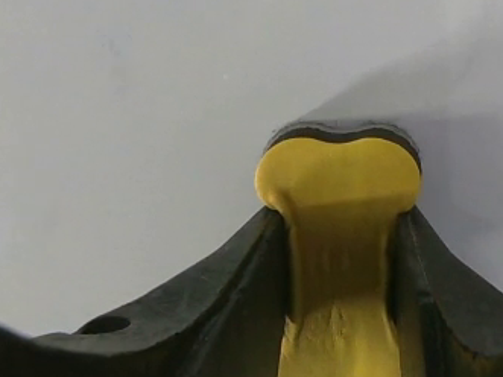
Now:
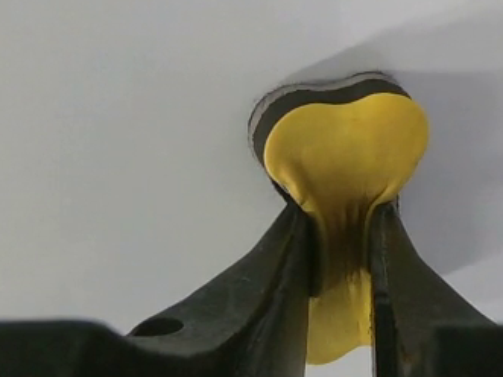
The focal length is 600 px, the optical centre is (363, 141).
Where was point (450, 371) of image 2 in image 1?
on the gripper
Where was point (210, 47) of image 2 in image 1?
[127, 150]
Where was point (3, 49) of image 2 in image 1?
out of view
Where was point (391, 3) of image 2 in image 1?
[283, 96]
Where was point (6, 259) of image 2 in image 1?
out of view
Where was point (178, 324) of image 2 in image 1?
on the gripper
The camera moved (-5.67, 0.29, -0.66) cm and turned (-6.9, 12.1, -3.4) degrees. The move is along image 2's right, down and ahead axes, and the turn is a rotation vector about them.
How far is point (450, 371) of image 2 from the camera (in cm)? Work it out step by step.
In image 1: it moves with the camera, so can't triangulate
Depth ≈ 3.3 cm
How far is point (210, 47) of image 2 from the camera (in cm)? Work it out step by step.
In image 1: (127, 150)
Lens distortion: small
With the camera's turn undone = (127, 150) rotated by (6.9, -12.1, 3.4) degrees = (-36, 54)
Parallax in x = -36 - 210 = -246 px
Pixels from centre = -36 - 363 = -399 px
Depth = (focal length * move right - pixels from centre * move ahead) / parallax = (600 * (-5.67) - (-399) * (-0.66)) / (-246) = (-3402 - 263.34) / (-246) = -3665.34 / (-246) = 14.9 cm
